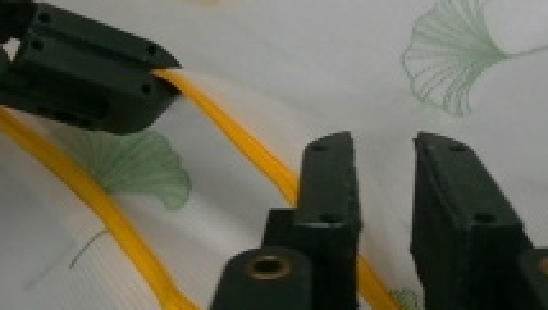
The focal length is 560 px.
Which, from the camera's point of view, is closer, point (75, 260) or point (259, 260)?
point (259, 260)

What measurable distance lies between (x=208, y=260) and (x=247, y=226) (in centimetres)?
1.4

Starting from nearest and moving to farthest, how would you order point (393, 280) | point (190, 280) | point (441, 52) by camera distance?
1. point (393, 280)
2. point (190, 280)
3. point (441, 52)

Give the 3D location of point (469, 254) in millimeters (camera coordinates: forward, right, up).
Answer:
(72, 26, -13)

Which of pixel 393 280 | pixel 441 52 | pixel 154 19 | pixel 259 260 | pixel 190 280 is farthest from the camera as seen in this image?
pixel 154 19

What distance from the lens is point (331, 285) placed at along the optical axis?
7.6 centimetres

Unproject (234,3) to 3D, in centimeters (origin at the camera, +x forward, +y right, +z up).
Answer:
(21.7, -1.5, 5.8)

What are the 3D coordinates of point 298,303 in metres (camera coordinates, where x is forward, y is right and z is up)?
(0.062, 0.003, -0.016)

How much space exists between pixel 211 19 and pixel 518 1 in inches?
4.49

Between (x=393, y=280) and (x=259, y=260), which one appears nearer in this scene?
(x=259, y=260)

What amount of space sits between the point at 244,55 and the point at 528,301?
0.503 ft

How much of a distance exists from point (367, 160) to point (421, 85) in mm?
33

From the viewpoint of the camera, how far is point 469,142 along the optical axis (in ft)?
0.535

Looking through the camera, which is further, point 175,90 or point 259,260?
point 175,90

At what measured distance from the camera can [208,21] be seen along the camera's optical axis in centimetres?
21.4

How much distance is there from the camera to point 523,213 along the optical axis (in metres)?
0.147

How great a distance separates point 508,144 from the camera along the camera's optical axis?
0.160 metres

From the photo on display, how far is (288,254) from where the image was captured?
71 millimetres

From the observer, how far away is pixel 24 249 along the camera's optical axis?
17.6 cm

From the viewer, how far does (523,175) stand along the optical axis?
153 mm

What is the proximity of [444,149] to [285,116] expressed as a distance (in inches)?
3.61

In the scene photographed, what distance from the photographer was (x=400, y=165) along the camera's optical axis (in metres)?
0.164

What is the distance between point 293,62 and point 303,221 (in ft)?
0.411
